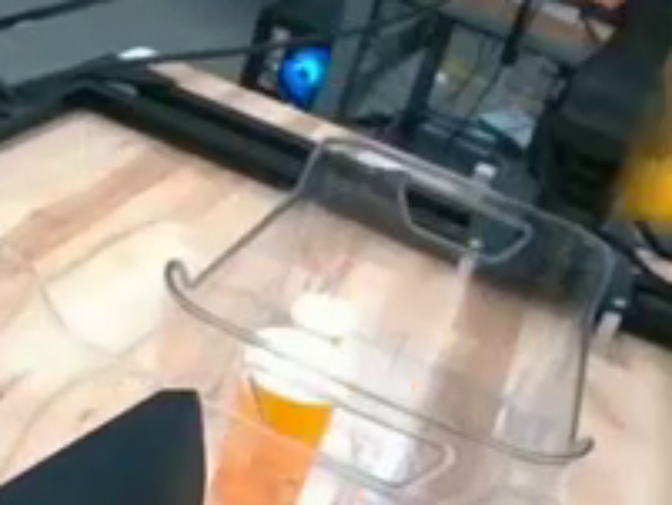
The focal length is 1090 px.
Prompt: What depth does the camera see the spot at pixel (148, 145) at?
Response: 77.4 cm.

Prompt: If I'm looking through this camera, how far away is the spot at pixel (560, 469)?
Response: 38.1 cm.

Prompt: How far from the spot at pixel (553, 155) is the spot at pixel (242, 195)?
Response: 21.8 cm.

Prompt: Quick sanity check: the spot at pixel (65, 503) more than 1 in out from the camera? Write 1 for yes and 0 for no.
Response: 1

